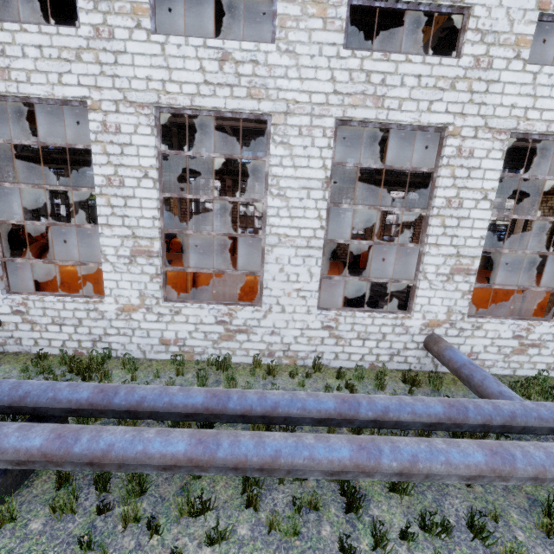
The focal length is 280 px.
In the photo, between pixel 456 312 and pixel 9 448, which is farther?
pixel 456 312

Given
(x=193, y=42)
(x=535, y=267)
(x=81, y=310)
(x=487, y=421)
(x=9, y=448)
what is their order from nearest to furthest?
(x=9, y=448) < (x=487, y=421) < (x=193, y=42) < (x=81, y=310) < (x=535, y=267)

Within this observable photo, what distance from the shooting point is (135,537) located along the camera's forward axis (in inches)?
155

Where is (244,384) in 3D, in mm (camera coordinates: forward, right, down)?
(6809, -798, 2649)

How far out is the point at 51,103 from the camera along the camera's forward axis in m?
6.88

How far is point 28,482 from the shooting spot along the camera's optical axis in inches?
181

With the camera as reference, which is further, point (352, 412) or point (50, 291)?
point (50, 291)

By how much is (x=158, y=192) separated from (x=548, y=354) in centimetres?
1256

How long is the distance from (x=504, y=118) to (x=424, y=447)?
26.2 ft

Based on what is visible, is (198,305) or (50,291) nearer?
(198,305)

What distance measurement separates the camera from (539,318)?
8.48m

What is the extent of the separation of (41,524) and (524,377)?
12.1 m

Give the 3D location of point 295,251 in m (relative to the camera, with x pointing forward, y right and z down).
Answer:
(7.71, 0.52, -0.71)

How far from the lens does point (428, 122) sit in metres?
6.98

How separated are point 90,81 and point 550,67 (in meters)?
11.1

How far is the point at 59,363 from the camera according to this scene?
25.1 feet

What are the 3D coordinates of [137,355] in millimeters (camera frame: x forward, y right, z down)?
(8391, -4235, 2373)

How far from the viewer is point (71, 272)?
35.0ft

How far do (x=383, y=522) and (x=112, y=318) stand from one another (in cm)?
791

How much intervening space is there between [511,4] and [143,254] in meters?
10.8

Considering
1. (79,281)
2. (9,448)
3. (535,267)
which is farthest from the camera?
(535,267)

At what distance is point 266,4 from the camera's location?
884cm

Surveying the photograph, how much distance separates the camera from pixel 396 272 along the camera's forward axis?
69.3 ft
